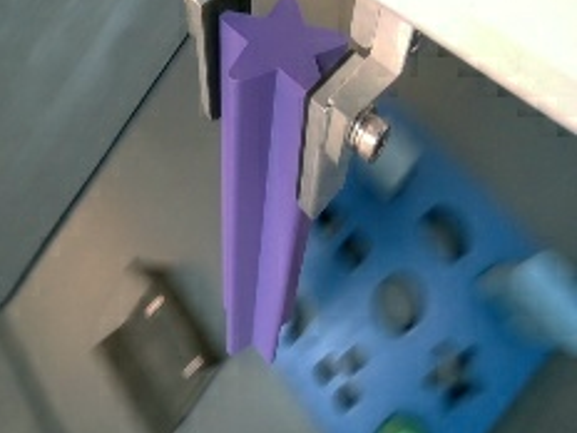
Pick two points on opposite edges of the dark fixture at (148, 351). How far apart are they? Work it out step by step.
Physical size ≈ 11.3 cm
Edges: (115, 372), (197, 321)
Apparent size = sqrt((197 - 115)^2 + (372 - 321)^2) = 97 px
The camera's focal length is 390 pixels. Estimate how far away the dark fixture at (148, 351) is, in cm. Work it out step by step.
Depth = focal length * physical size / apparent size = 390 * 11.3 / 97 = 45.4 cm
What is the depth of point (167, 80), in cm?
52.7
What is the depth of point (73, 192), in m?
0.539
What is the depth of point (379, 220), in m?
0.382
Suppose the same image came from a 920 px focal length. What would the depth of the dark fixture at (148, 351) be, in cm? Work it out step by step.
Depth = focal length * physical size / apparent size = 920 * 11.3 / 97 = 107.2 cm
